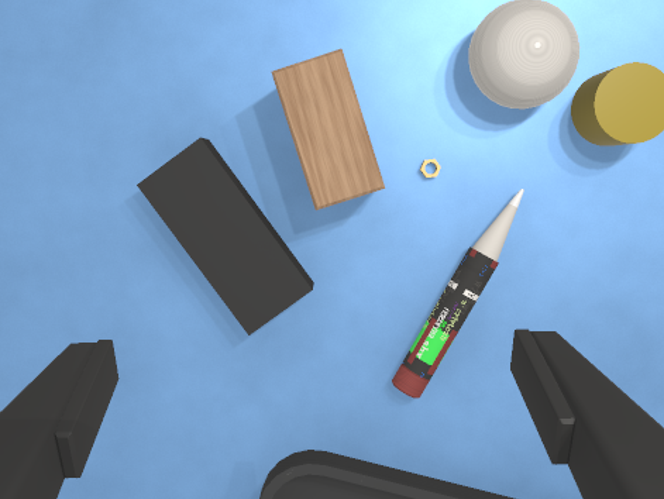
<question>Work out which of the nut @ 436,165 and the block @ 329,128 is closer to the camera.</question>
<answer>That would be the block.</answer>
<question>Need depth of the marker @ 454,305 from the camera. Use centimeters.</question>
<answer>Somewhere near 38.5 cm.</answer>
<question>Need depth of the ball @ 523,54 from the camera. Use centimeters.</question>
<answer>I'd say 33.7 cm.</answer>
